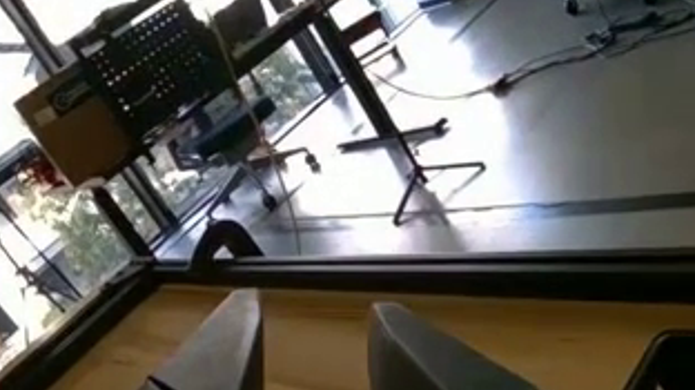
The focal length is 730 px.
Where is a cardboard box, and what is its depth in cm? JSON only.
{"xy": [70, 121], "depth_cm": 249.8}
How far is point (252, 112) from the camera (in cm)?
374.8
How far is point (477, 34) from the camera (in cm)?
423.8
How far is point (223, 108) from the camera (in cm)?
372.8
